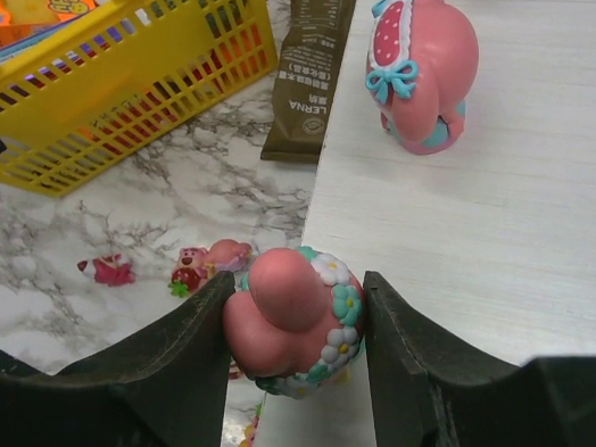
Comparing point 593,165 with point 248,0, the object at greater depth is point 248,0.
distance from point 35,113 to point 248,0 is roughly 266 millimetres
In this image, the depth of point 590,72 is roughly 181 millimetres.
